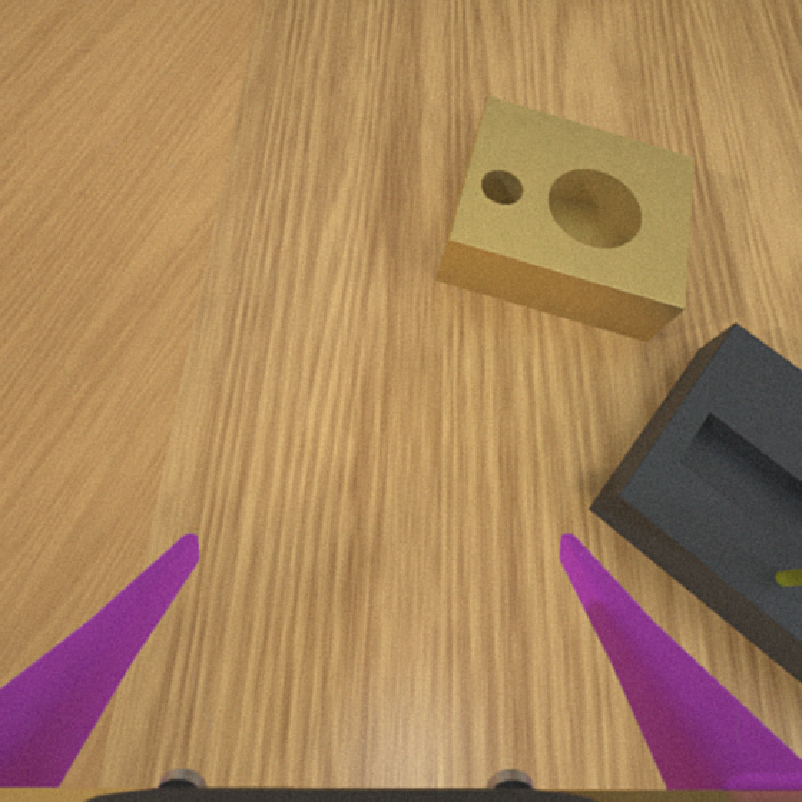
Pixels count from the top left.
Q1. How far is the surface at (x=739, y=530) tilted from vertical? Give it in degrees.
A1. 90 deg

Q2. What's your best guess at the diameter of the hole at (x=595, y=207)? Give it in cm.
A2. 4.3 cm

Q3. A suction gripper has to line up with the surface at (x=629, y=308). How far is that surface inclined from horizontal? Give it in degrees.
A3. 90 deg

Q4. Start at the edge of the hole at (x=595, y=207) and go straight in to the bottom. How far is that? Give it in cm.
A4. 2.0 cm

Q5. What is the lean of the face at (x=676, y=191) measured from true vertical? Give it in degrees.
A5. 90 deg

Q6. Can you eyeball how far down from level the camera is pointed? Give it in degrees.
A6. 67 deg

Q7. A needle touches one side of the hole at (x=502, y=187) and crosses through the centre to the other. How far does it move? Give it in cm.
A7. 1.9 cm

